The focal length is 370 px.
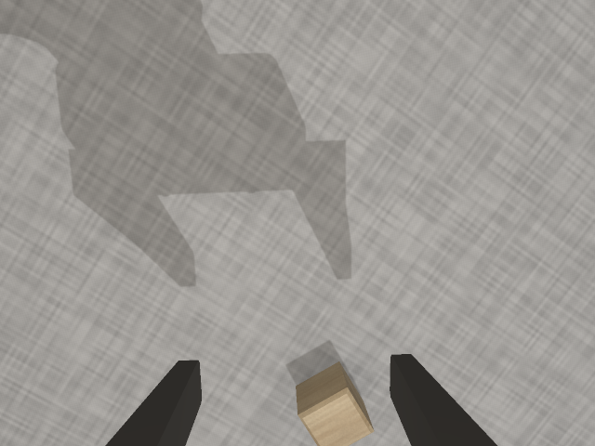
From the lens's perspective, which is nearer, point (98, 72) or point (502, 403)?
point (98, 72)

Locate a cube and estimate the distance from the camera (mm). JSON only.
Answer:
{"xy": [332, 408], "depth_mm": 156}

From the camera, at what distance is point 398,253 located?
0.567ft

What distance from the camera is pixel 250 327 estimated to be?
17.5 cm

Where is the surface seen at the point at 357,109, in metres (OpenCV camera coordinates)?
(0.026, -0.050, 0.163)

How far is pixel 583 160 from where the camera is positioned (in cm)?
17.1

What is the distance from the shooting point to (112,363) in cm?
17.4

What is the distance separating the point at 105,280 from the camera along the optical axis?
168mm

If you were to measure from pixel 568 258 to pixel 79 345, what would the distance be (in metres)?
0.23

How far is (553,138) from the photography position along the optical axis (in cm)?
16.9

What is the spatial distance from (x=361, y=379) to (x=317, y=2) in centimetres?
17.4

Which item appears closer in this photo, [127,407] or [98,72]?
[98,72]

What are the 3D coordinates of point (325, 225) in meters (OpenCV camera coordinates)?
(0.013, 0.001, 0.169)

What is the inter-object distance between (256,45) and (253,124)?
3.2cm

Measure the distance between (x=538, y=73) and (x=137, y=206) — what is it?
0.19m

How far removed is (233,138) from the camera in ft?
0.53

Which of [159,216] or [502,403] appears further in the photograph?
[502,403]

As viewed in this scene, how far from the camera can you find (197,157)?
163 mm
